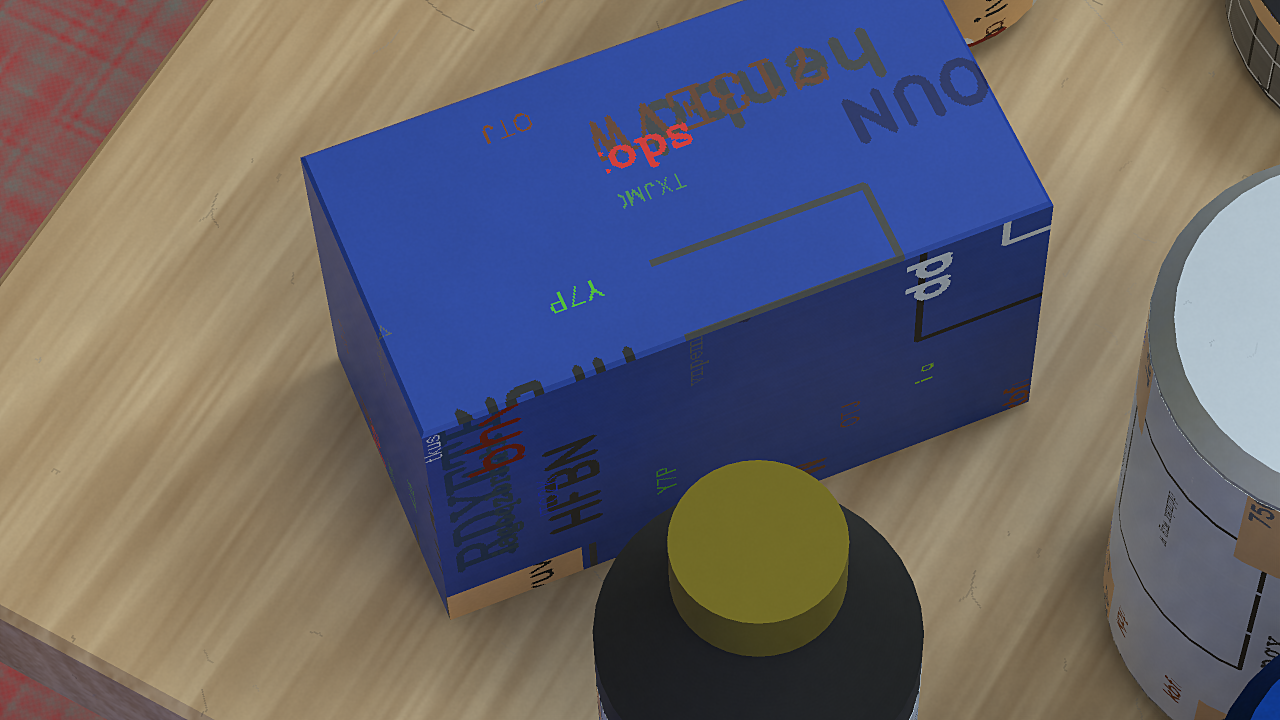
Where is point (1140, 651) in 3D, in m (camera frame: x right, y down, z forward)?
(0.095, 0.055, 0.754)

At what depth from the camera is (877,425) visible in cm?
78.1

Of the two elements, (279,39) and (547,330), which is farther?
(279,39)

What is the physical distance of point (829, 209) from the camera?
28.82 inches

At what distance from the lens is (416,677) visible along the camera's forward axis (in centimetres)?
77.4

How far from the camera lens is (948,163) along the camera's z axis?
73.6 centimetres

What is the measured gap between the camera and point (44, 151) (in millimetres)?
1624

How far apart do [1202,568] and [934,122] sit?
0.099 metres

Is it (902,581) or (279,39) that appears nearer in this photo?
(902,581)

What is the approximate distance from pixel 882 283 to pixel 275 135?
16.2cm

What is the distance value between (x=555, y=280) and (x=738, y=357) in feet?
0.122

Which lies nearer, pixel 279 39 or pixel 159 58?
pixel 279 39

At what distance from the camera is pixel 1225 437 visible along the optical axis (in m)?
0.672

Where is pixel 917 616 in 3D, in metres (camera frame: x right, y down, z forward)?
(0.048, 0.044, 0.687)

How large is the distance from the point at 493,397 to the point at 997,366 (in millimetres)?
116

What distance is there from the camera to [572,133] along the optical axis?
74.1 cm

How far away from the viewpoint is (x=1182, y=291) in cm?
68.5
